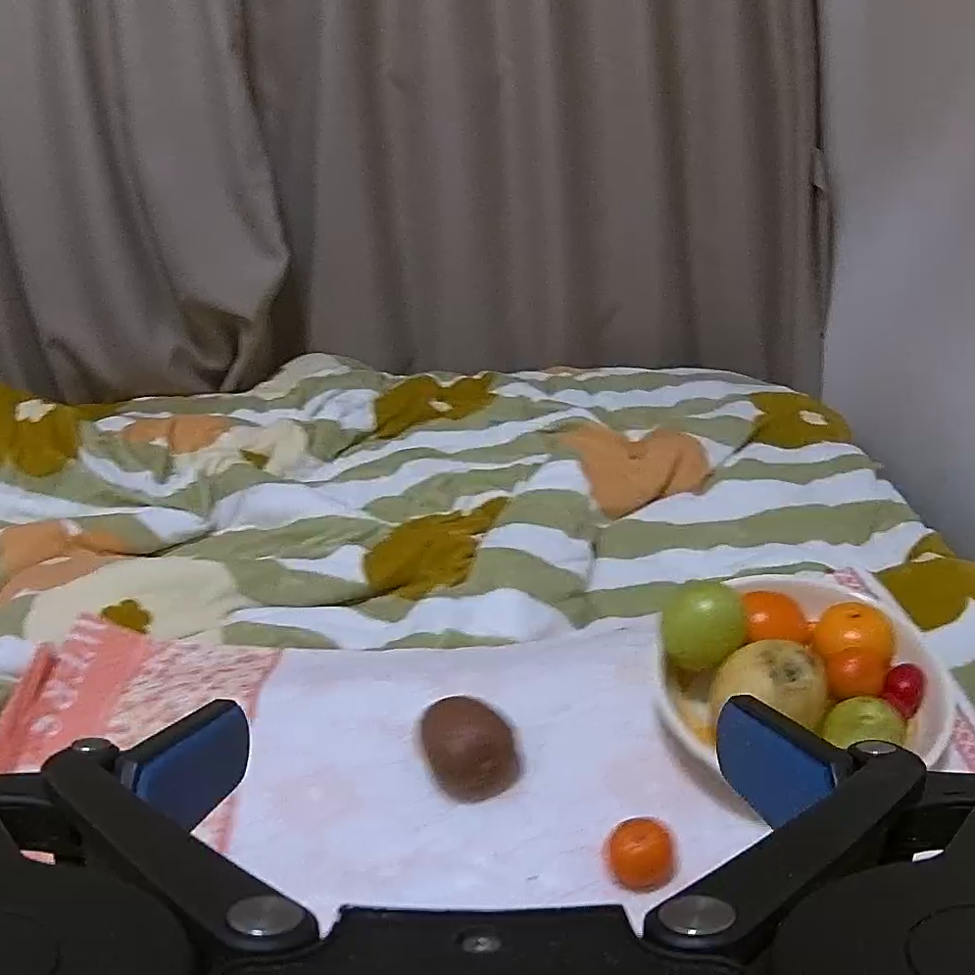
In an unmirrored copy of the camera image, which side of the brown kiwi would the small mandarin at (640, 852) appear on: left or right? right
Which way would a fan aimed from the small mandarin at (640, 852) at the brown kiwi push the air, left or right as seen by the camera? left
